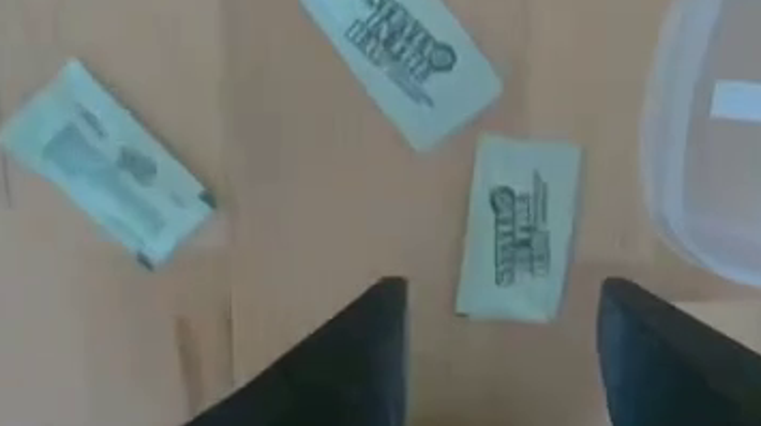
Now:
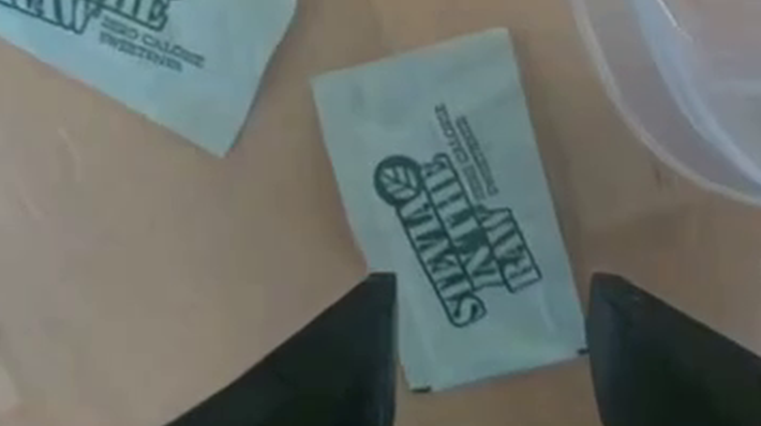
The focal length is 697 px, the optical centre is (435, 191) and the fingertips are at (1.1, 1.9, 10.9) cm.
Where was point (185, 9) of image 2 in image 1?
[438, 78]
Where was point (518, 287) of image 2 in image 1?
[536, 275]
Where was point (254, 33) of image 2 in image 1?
[466, 102]
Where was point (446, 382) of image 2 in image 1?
[478, 315]
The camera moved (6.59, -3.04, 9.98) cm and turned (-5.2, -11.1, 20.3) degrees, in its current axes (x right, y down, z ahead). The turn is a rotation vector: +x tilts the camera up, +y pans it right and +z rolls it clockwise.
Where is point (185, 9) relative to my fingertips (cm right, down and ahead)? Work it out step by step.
In image 1: (438, 78)
Lens distortion: small
Corrected for the turn = (438, 78) rotated by (5.2, 11.1, -20.3) degrees = (521, -7)
Shift in x = 521 - 185 = 336 px
Pixels from centre = 521 - 435 = 86 px
Depth = (focal length × move right - pixels from centre × move ahead) / shift = (697 × 6.59 - 86 × 9.98) / 336 = (4593.23 - 858.28) / 336 = 3734.95 / 336 = 11.1 cm
Right of the camera = (x - centre x) × depth / focal length = (185 - 435) × 11.1 / 697 = -4.0 cm
Down from the camera = (y - centre y) × depth / focal length = (9 - 191) × 11.1 / 697 = -2.9 cm
Offset = (right, down, depth) - fingertips = (-4.0, -2.9, 11.1) - (1.1, 1.9, 10.9) = (-5.1, -4.8, 0.2) cm
Would the fingertips close on that exact spot? no
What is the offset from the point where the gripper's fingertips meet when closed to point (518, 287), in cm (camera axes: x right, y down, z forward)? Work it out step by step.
In image 1: (536, 275)
Lens distortion: small
Corrected for the turn = (536, 275) rotated by (5.2, 11.1, -20.3) degrees = (689, 149)
Shift in x = 689 - 518 = 171 px
Pixels from centre = 689 - 435 = 254 px
Depth = (focal length × move right - pixels from centre × move ahead) / shift = (697 × 6.59 - 254 × 9.98) / 171 = (4593.23 - 2534.92) / 171 = 2058.31 / 171 = 12.0 cm
Right of the camera = (x - centre x) × depth / focal length = (518 - 435) × 12.0 / 697 = 1.4 cm
Down from the camera = (y - centre y) × depth / focal length = (287 - 191) × 12.0 / 697 = 1.7 cm
Offset = (right, down, depth) - fingertips = (1.4, 1.7, 12.0) - (1.1, 1.9, 10.9) = (0.3, -0.2, 1.1) cm
Would the fingertips close on that exact spot? maybe
